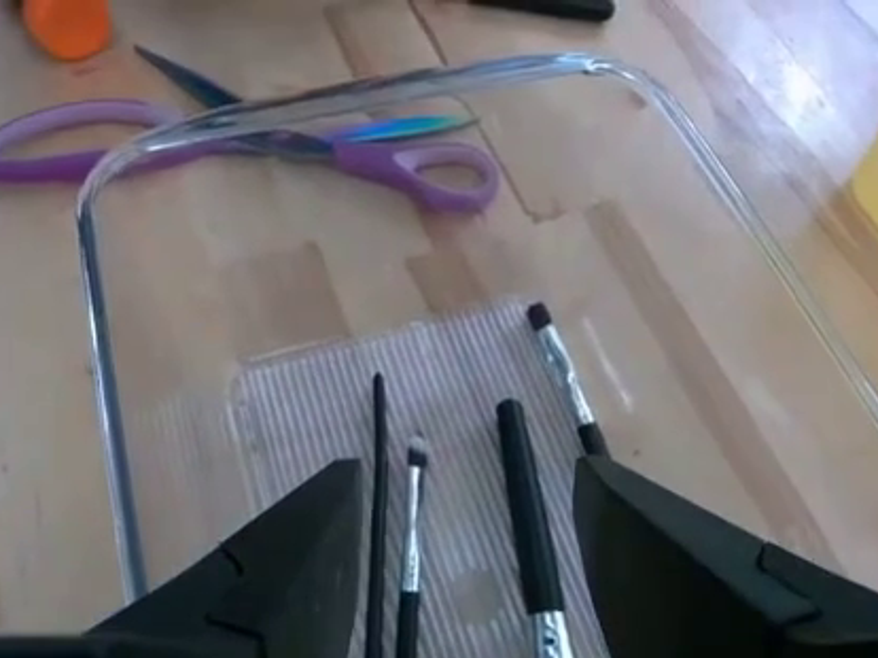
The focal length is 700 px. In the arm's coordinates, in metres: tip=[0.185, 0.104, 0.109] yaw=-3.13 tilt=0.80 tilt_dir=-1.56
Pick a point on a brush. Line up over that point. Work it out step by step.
Brush: at (410, 584)
Going straight down, the gripper lands at: (454, 604)
Gap right in the image ≈ -0.014 m
Gap up in the image ≈ 0.006 m
Image right, in the arm's axes = (cos(yaw), sin(yaw)) = (cos(-3.13), sin(-3.13)) = (-1.000, -0.012)
Image up, in the arm's axes = (-sin(yaw), cos(yaw)) = (0.012, -1.000)
Move = gap right * image right + gap up * image up = -0.014 * (-1.000, -0.012) + 0.006 * (0.012, -1.000) = (0.014, -0.006) m
Goal = tip + move = (0.185, 0.104) + (0.014, -0.006) = (0.199, 0.098) m
Distance to move = sqrt(0.014^2 + (-0.006)^2) = 0.015 m
Lined up to begin with (within 0.02 m)? 0.015 < 0.02, so yes
